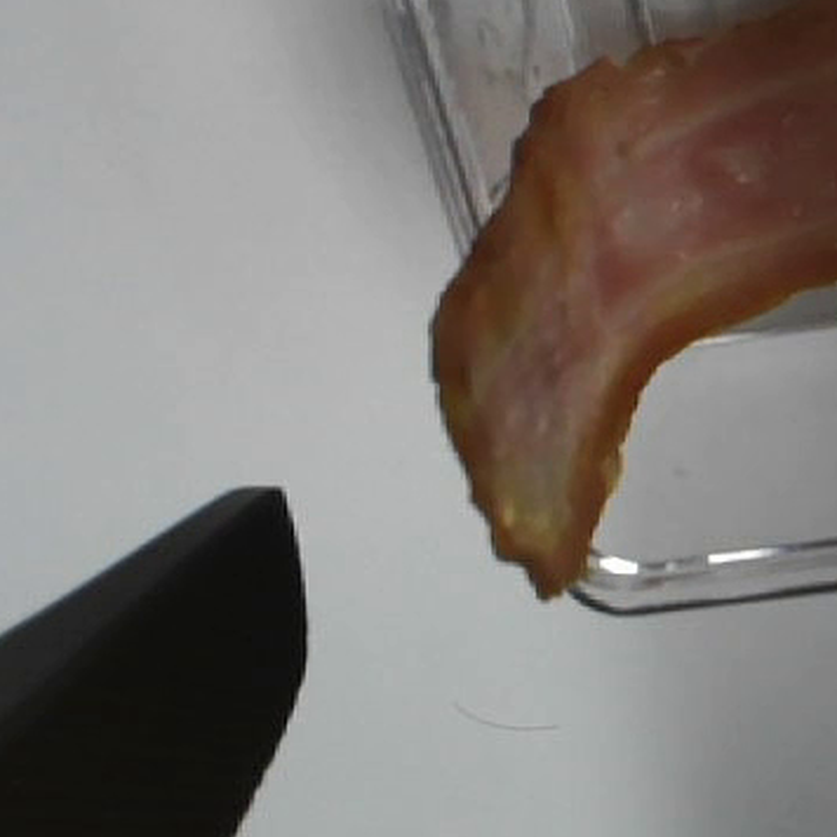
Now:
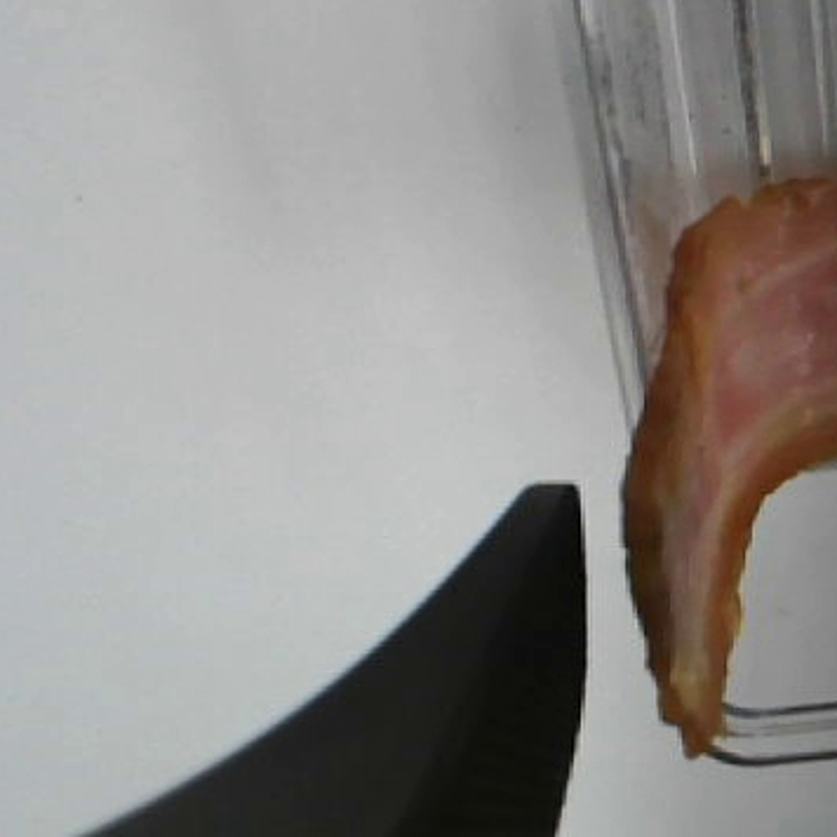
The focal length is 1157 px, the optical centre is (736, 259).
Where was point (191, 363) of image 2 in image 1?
[106, 254]
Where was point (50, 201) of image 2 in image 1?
out of view
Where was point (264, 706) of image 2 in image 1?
hidden
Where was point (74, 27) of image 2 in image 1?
out of view
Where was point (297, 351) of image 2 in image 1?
[206, 239]
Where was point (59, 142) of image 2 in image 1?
out of view
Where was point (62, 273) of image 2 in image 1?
out of view
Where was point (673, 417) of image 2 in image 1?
[503, 257]
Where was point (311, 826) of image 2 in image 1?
on the gripper
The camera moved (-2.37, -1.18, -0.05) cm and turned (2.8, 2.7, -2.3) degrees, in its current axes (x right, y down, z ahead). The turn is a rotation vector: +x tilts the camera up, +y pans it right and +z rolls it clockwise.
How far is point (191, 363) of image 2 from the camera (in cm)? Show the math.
In image 1: (106, 254)
Lens distortion: small
Corrected for the turn = (106, 254) rotated by (-2.8, -2.7, 2.3) degrees = (33, 284)
Disparity in x = 33 − 191 = -158 px
Pixels from centre = 33 − 736 = -703 px
Depth = (focal length × move right − pixels from centre × move ahead) / disparity = (1157 × (-2.37) − (-703) × (-0.05)) / (-158) = (-2742.09 − 35.15) / (-158) = -2777.24 / (-158) = 17.6 cm
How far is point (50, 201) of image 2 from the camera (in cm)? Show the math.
In image 1: out of view, so can't triangulate
Estimated depth ≈ 16.7 cm
